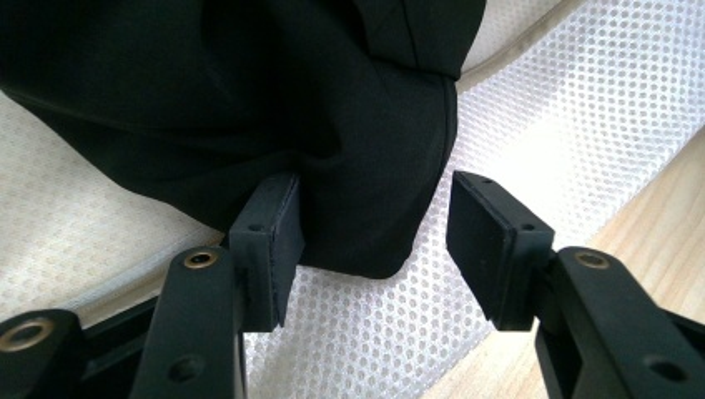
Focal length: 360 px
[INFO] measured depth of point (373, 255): 100 millimeters.
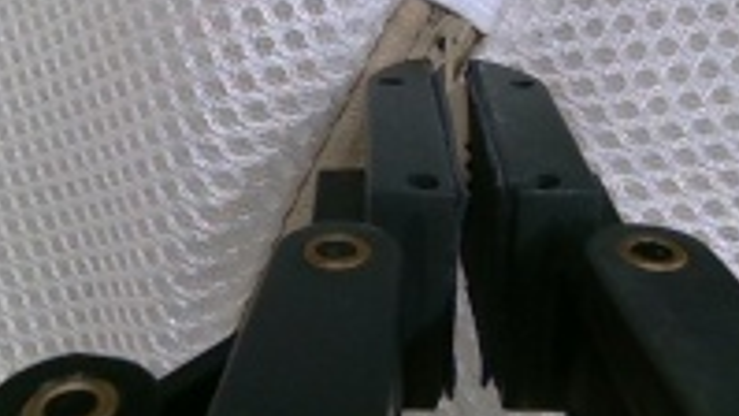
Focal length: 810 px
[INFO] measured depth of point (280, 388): 60 millimeters.
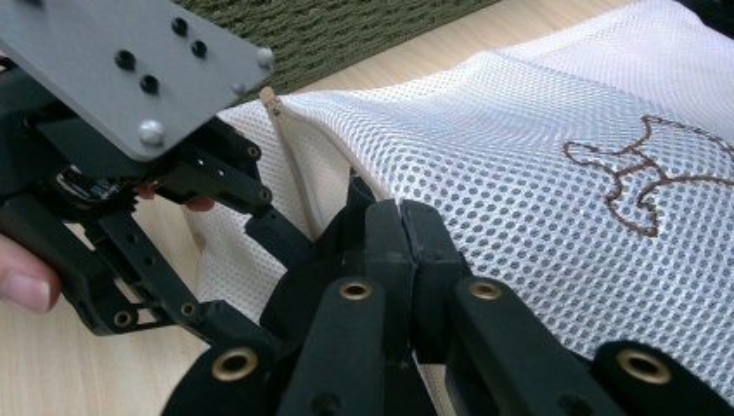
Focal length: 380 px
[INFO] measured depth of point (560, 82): 267 millimeters.
